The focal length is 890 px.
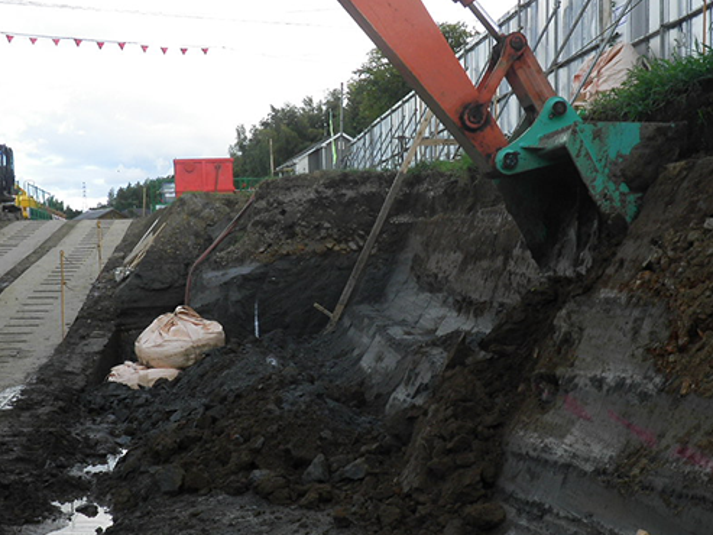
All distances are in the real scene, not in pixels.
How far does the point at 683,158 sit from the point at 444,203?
5207 mm

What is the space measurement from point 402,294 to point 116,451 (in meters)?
4.39

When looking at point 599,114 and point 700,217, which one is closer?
point 700,217

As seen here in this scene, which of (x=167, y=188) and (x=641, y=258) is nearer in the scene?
(x=641, y=258)

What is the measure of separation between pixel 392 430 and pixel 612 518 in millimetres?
2203

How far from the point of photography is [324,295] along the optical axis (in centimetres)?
1279

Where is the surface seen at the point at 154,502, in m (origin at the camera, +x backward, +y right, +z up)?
(-5.62, -1.31, -1.52)

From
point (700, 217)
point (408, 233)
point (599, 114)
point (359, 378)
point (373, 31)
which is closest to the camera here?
point (700, 217)

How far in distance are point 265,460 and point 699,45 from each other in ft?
19.9

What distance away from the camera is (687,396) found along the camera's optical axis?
3715mm

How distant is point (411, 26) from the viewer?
19.2 ft

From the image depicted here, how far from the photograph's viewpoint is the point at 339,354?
10.3 m

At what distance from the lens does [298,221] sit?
13.3 metres

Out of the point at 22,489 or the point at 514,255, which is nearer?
the point at 22,489

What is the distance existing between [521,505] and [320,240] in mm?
9032

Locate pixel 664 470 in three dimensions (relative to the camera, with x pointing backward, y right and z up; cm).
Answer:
(-352, 122, -81)

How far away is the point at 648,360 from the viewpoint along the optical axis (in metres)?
4.17

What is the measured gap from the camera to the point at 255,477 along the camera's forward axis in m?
5.58

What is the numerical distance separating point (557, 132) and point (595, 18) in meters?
6.78

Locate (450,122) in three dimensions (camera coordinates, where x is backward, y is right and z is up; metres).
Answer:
(-5.91, 0.62, 0.95)

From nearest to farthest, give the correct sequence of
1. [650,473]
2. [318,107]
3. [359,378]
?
[650,473] → [359,378] → [318,107]

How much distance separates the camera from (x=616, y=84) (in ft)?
32.4

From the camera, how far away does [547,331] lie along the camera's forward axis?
528cm
